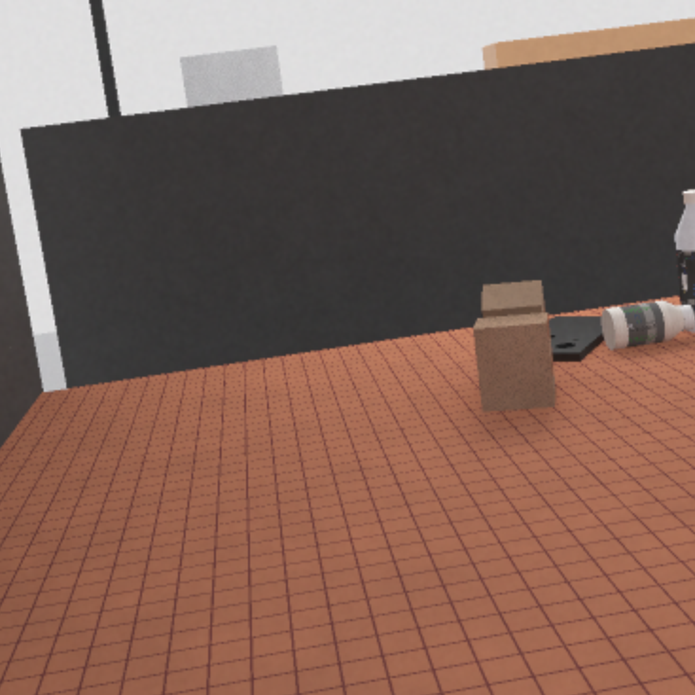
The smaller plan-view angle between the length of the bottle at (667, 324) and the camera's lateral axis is 5 deg.
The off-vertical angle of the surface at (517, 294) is 63 deg.
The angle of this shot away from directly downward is 78 deg.
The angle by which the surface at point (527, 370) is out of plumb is 0 deg.
